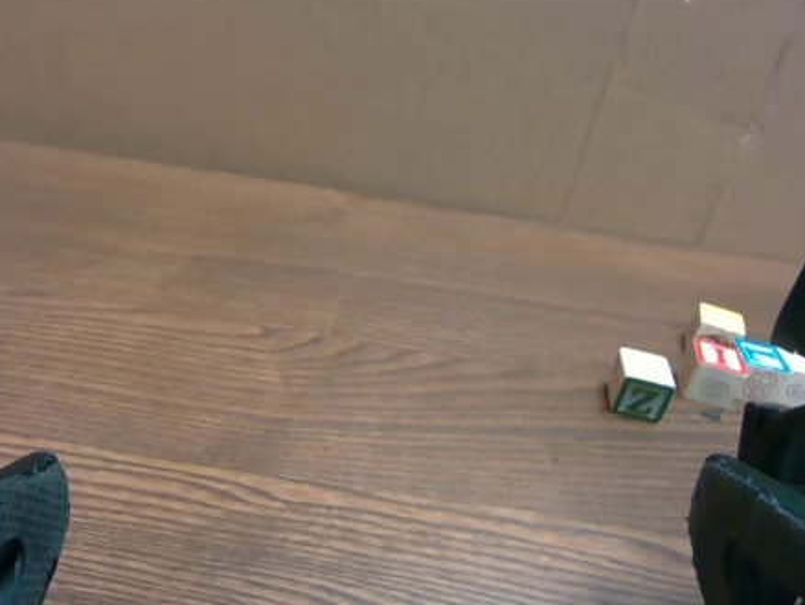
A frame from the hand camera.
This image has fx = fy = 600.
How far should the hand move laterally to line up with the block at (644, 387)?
Looks like 16.7 cm right.
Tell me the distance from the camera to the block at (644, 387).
Estimated at 36.2 cm.
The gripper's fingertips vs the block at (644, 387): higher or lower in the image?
The gripper's fingertips are lower in the image.
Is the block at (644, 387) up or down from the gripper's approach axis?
It's down in the gripper's frame.
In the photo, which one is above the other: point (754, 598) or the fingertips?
The fingertips appear above point (754, 598) in the photo.
